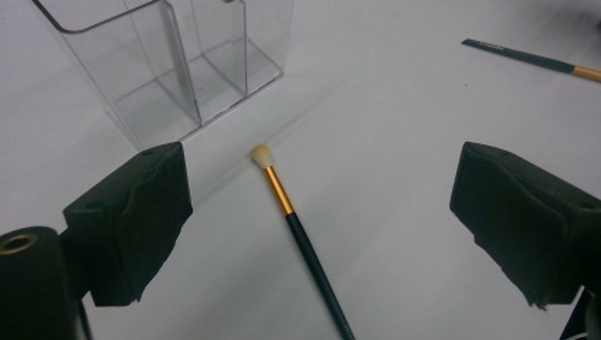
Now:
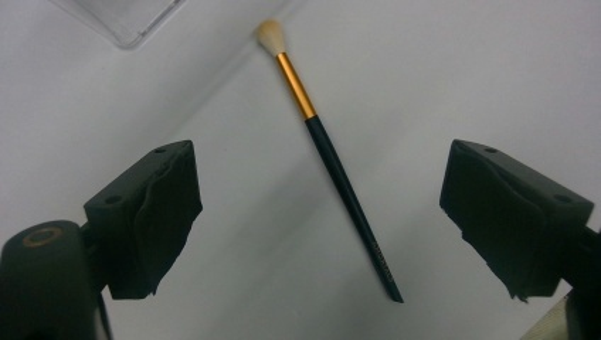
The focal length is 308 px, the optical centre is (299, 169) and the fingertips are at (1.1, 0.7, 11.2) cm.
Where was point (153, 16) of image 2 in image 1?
[177, 137]
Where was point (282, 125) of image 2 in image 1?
[264, 219]
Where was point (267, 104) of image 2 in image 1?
[254, 203]
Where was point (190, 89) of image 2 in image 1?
[194, 190]
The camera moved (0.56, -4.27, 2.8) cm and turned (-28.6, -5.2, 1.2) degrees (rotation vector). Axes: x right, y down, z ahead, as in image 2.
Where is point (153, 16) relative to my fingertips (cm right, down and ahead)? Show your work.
Same point in image 1: (177, 137)
Lens distortion: small
Corrected for the turn = (177, 137) rotated by (28.6, 5.2, -1.2) degrees = (186, -35)
Shift in y = -35 - 16 = -51 px
Pixels from centre = -35 - 169 = -204 px
Depth = (focal length * move down - pixels from centre * move ahead) / shift = (308 * (-4.27) - (-204) * 2.8) / (-51) = (-1315.16 - (-571.2)) / (-51) = -743.96 / (-51) = 14.6 cm
Right of the camera = (x - centre x) * depth / focal length = (153 - 299) * 14.6 / 308 = -6.9 cm
Down from the camera = (y - centre y) * depth / focal length = (16 - 169) * 14.6 / 308 = -7.3 cm
Offset = (right, down, depth) - fingertips = (-6.9, -7.3, 14.6) - (1.1, 0.7, 11.2) = (-8.0, -8.0, 3.4) cm
Between the fingers? no
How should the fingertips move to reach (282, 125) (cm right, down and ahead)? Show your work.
Same point in image 1: (264, 219)
Lens distortion: small
Corrected for the turn = (264, 219) rotated by (28.6, 5.2, -1.2) degrees = (291, 61)
Shift in y = 61 - 125 = -64 px
Pixels from centre = 61 - 169 = -108 px
Depth = (focal length * move down - pixels from centre * move ahead) / shift = (308 * (-4.27) - (-108) * 2.8) / (-64) = (-1315.16 - (-302.4)) / (-64) = -1012.76 / (-64) = 15.8 cm
Right of the camera = (x - centre x) * depth / focal length = (282 - 299) * 15.8 / 308 = -0.9 cm
Down from the camera = (y - centre y) * depth / focal length = (125 - 169) * 15.8 / 308 = -2.3 cm
Offset = (right, down, depth) - fingertips = (-0.9, -2.3, 15.8) - (1.1, 0.7, 11.2) = (-2.0, -3.0, 4.6) cm
Between the fingers? no
